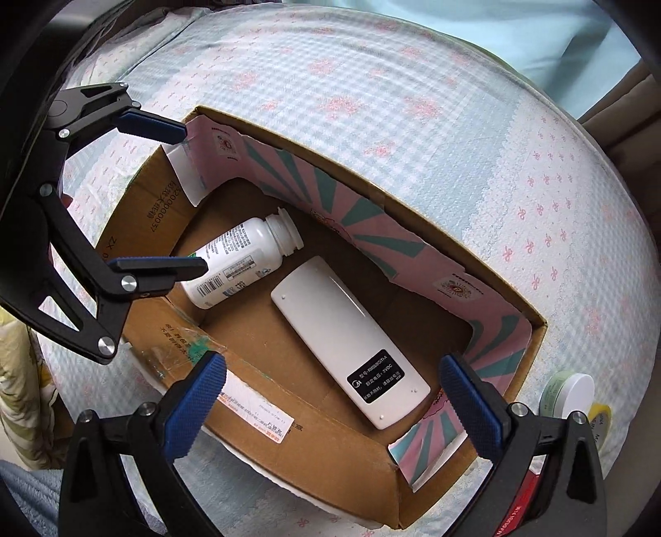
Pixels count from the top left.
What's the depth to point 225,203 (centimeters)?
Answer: 23.9 centimeters
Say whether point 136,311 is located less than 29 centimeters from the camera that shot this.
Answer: Yes
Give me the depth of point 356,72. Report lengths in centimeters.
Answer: 27.7 centimeters
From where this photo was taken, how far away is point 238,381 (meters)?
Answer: 0.174 meters
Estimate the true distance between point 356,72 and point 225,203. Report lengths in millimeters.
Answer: 268 millimeters
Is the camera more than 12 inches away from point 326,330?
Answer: No
